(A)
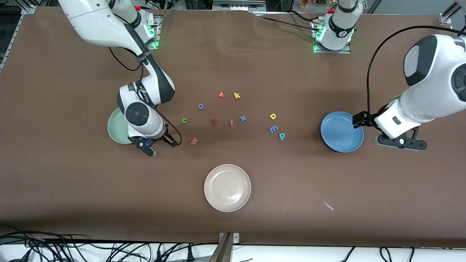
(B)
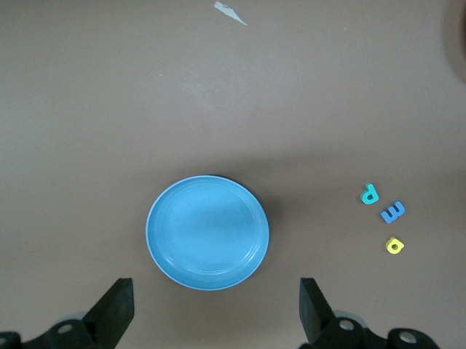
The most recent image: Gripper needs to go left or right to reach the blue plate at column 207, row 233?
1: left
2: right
1
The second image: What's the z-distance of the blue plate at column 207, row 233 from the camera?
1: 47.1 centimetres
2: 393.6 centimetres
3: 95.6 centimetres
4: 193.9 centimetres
1
